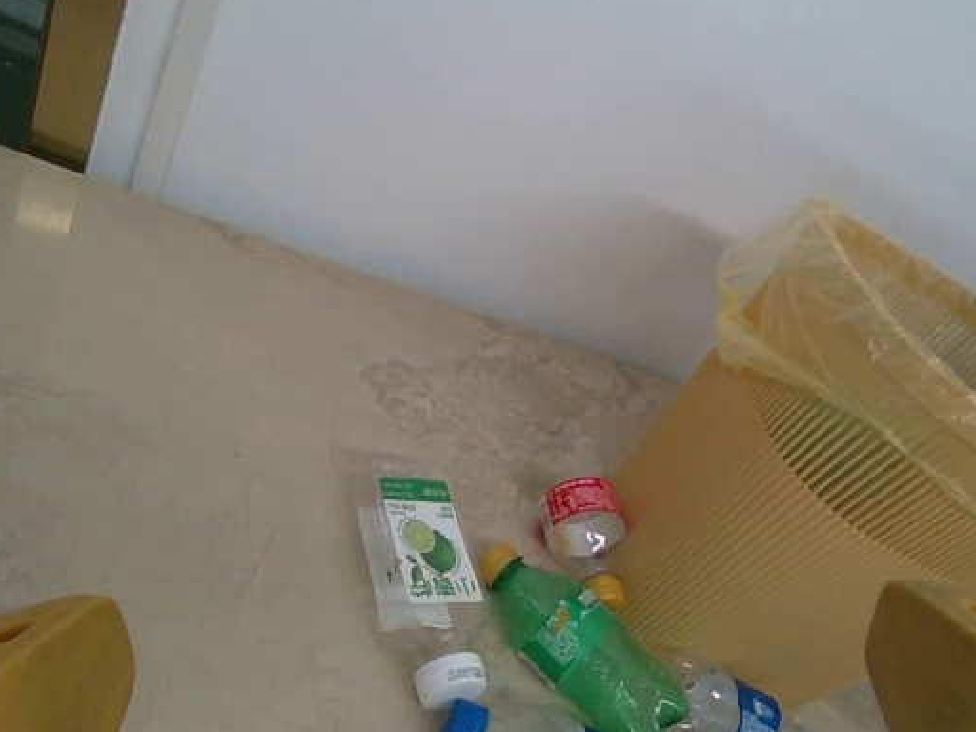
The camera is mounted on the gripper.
Is the claim 'the bin @ 877,431 is not on the left side of the photo' correct?
Answer:
yes
Stitching this image onto the right end of a panorama, would the bin @ 877,431 sit nearer the stitch line than the far edge?
Answer:
no
To extend this photo's scene beyond the gripper, continuing away from the green bottle @ 555,622, should I add canvas on the left or right edge?
Answer:
left
If the green bottle @ 555,622 were moved to the opposite side of the gripper, would it then be to the left of the gripper from the camera's view?
Answer:
yes
